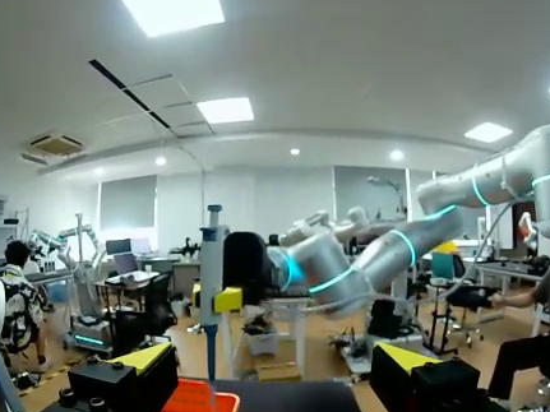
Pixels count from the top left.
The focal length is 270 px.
point (x=112, y=179) camera depth	5.16 meters
point (x=64, y=110) z-depth	2.25 meters
camera depth of point (x=221, y=117)	3.23 meters
point (x=322, y=366) depth (from camera)	2.00 meters
farther item, point (x=185, y=407) vs point (x=470, y=228)	point (x=470, y=228)
measured distance point (x=112, y=179) to point (x=221, y=117)	3.47 meters
